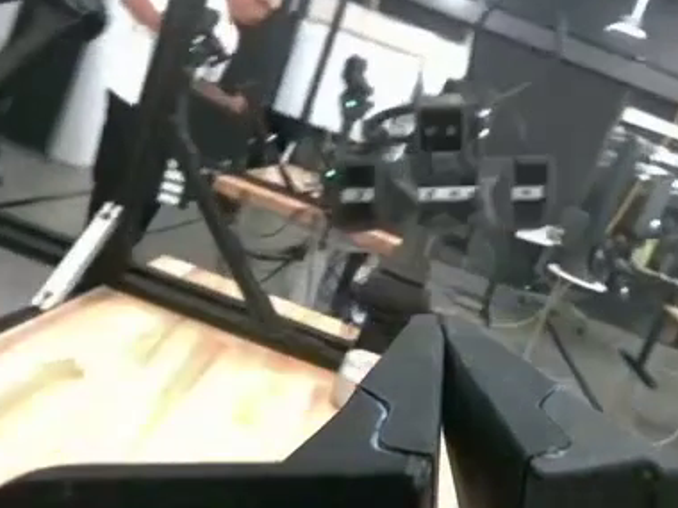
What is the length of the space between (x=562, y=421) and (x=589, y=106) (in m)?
4.650

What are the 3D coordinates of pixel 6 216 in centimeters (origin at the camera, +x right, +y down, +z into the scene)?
(-45.6, -5.2, 85.1)

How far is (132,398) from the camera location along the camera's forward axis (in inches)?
22.65

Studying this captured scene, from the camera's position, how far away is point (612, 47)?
13.475 feet

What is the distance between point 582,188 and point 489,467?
457.3cm

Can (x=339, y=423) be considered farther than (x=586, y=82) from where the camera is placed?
No

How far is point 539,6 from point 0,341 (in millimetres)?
4369

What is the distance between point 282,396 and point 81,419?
0.704 feet

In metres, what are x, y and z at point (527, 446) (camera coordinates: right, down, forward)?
(0.020, 0.020, 0.060)

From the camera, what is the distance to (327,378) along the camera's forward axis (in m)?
0.746

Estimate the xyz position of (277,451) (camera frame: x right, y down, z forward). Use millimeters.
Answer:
(-56, 187, 562)

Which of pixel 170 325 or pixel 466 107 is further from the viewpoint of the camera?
pixel 170 325

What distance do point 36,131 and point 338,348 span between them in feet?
13.182

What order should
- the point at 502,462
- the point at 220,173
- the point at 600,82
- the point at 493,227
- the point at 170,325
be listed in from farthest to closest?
1. the point at 600,82
2. the point at 220,173
3. the point at 170,325
4. the point at 493,227
5. the point at 502,462

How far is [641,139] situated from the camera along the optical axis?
416.2 cm

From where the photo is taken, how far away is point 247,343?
76.9cm

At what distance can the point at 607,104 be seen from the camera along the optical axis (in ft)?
13.648

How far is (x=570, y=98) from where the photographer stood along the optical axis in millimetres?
4184

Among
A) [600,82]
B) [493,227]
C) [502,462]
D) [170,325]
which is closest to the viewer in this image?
[502,462]

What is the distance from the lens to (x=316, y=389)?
0.705m

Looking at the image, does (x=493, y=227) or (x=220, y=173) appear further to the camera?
(x=220, y=173)

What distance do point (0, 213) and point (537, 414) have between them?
932mm

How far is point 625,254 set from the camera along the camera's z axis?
4.229m
